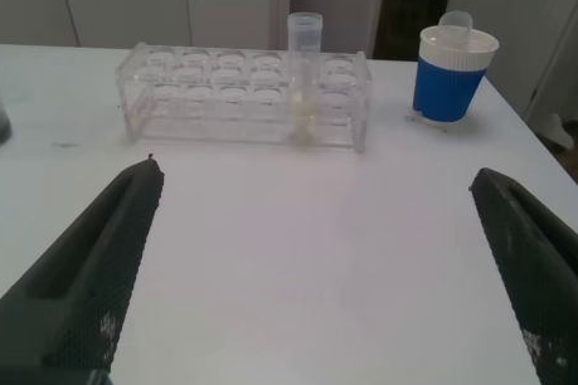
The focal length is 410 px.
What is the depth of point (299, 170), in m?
0.388
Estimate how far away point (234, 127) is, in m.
0.424
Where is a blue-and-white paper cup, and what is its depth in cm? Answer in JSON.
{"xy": [457, 48], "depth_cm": 40.7}
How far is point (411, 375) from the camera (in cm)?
23.9
